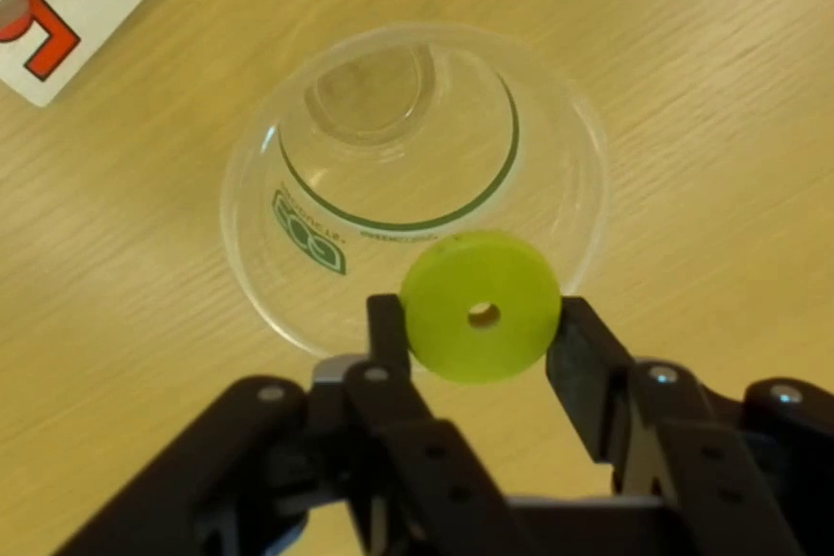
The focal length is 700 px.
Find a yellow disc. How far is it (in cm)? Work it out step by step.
Location: (478, 290)
Opposite edges: (468, 232), (496, 380)
Span in the image = √((496 - 468)² + (380 - 232)²) = 151 px
Real span ≈ 3.6 cm
Distance = focal length · real span / span in the image = 700 · 3.6 / 151 = 16.7 cm
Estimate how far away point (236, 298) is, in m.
0.304
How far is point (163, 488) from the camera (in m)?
0.096
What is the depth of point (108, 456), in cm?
34.7
